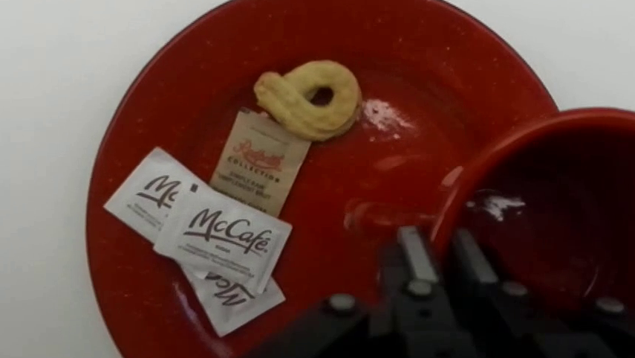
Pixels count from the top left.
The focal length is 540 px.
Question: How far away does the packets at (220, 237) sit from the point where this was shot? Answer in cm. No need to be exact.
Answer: 28

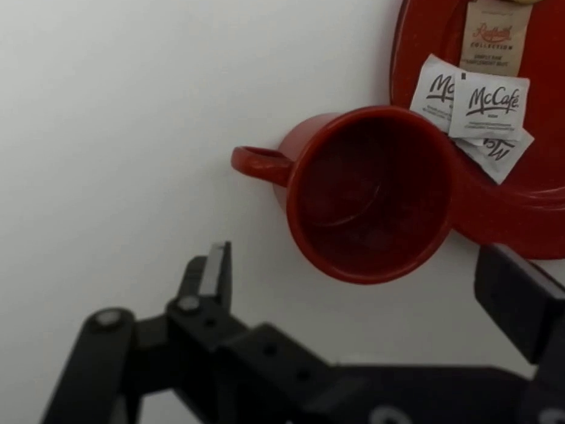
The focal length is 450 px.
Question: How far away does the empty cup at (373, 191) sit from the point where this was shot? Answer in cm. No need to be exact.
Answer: 29

